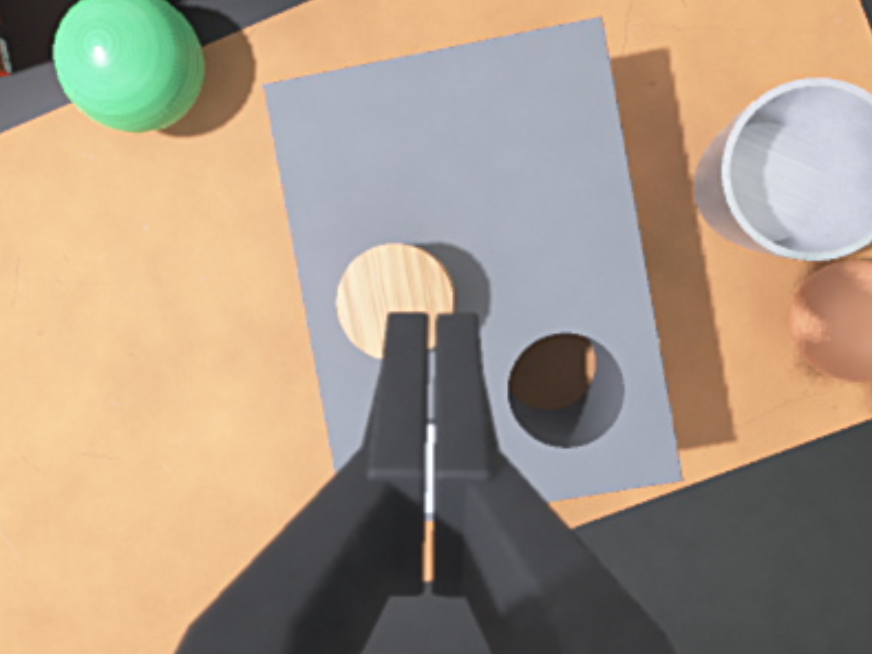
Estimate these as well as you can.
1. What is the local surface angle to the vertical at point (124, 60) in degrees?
approx. 67 deg
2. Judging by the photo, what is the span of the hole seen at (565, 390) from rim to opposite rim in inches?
approx. 2 in
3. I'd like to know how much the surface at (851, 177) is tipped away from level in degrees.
approx. 84 deg
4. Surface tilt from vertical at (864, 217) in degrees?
approx. 4 deg
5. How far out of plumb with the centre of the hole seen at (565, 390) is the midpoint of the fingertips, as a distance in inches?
approx. 2 in
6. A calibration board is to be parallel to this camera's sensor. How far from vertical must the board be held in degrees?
approx. 84 deg
